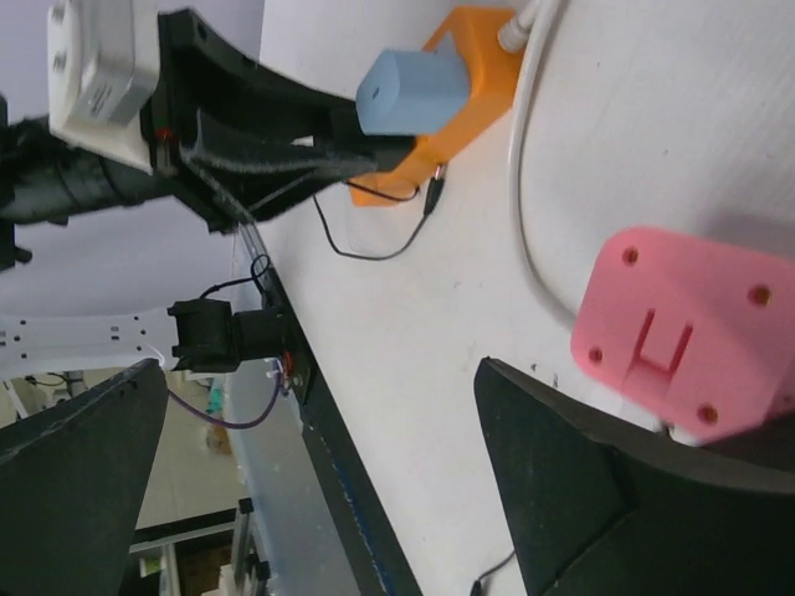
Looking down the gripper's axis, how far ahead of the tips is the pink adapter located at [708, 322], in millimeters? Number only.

10

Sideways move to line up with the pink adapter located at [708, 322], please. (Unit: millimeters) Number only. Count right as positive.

108

